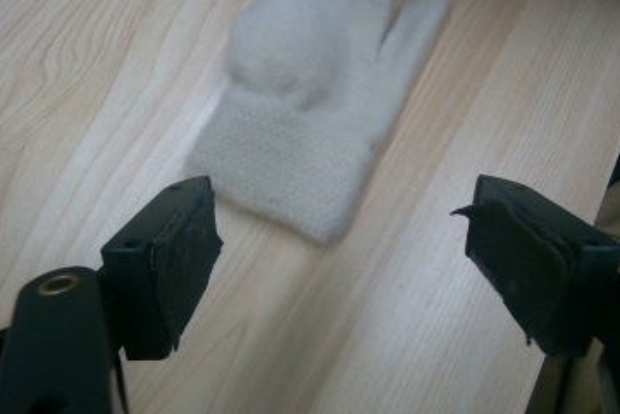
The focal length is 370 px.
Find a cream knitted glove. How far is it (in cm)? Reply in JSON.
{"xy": [322, 56], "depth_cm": 18.5}
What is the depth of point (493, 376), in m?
0.163
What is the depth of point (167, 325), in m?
0.076
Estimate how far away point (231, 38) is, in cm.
17.9
